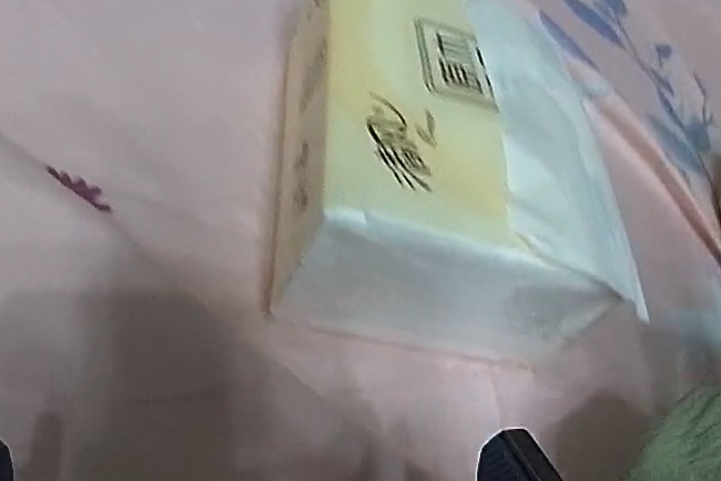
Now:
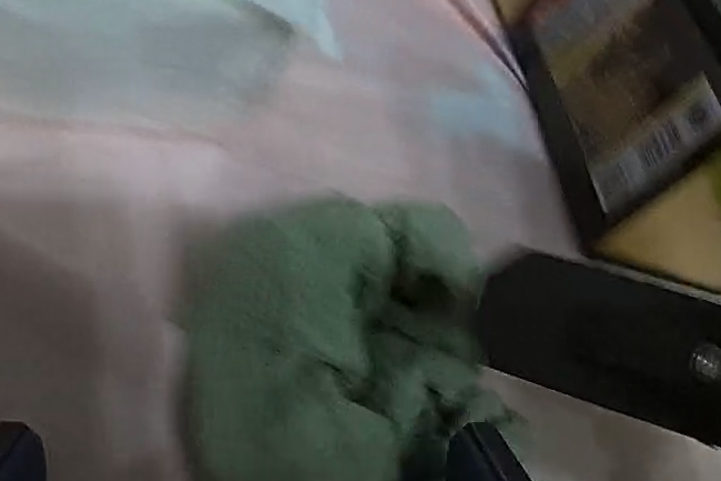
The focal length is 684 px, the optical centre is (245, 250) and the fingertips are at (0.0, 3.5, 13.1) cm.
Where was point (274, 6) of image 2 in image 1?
[615, 282]
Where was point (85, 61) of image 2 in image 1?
[453, 307]
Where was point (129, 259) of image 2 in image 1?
[465, 469]
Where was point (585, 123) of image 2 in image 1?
out of view
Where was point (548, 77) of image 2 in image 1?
out of view
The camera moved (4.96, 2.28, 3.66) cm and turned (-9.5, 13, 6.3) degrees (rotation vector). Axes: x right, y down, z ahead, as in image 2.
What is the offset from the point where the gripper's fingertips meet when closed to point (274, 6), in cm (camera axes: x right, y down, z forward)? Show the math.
Match in image 1: (615, 282)
Lens distortion: too large to triangulate
Estimated depth ≈ 13.8 cm
Right of the camera ≈ 0.6 cm
Down from the camera ≈ -5.2 cm
Offset = (right, down, depth) - fingertips = (0.6, -5.2, 13.8) - (0.0, 3.5, 13.1) = (0.6, -8.7, 0.7) cm
Between the fingers? no
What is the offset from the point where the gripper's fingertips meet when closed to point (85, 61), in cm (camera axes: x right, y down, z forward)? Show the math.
Match in image 1: (453, 307)
Lens distortion: too large to triangulate
Estimated depth ≈ 14.2 cm
Right of the camera ≈ -3.5 cm
Down from the camera ≈ -4.1 cm
Offset = (right, down, depth) - fingertips = (-3.5, -4.1, 14.2) - (0.0, 3.5, 13.1) = (-3.5, -7.6, 1.1) cm
Between the fingers? no
